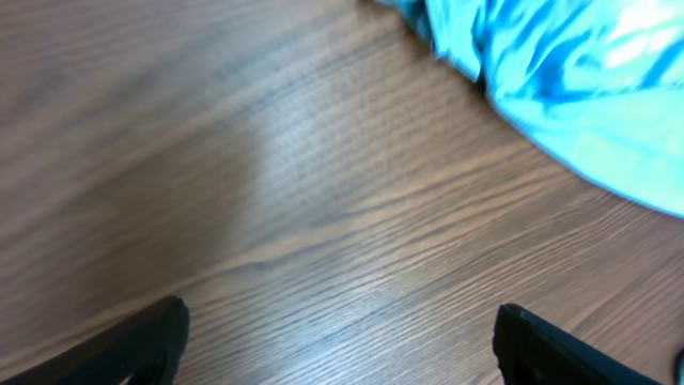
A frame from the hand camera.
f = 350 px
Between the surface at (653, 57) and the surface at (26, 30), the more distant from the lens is the surface at (653, 57).
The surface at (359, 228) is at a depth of 22.0 cm.
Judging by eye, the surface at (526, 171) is 25.2 cm from the camera.
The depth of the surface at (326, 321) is 22.3 cm.
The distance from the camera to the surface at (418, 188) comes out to 22.8 cm.
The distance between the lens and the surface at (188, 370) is 20.2 cm.
